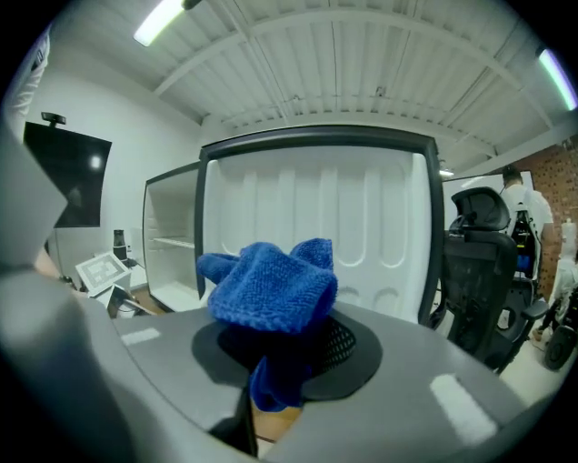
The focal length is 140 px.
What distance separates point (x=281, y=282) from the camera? 66 mm
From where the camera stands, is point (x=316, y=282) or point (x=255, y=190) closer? point (x=316, y=282)
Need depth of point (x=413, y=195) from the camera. 146 mm
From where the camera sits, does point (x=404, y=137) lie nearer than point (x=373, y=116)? yep
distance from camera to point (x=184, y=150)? 1602 mm
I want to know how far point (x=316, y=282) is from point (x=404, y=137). 221 mm
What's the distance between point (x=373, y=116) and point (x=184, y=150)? 2941 mm
